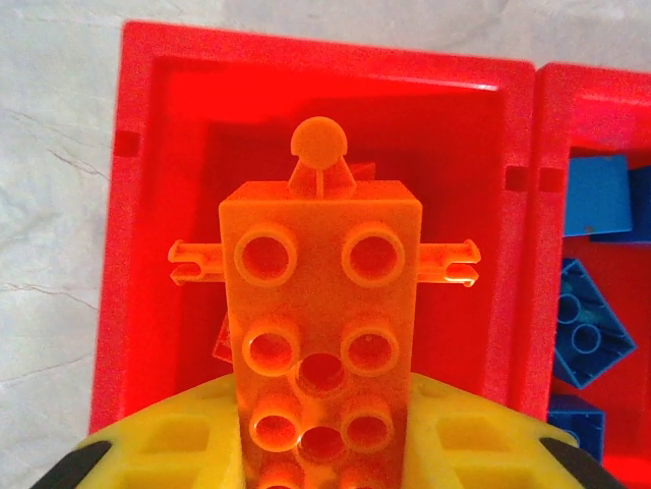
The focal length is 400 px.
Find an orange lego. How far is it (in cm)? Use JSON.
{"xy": [321, 260], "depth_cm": 6.5}
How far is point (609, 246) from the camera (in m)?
0.19
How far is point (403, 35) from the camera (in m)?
0.19
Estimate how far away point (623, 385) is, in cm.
19.4
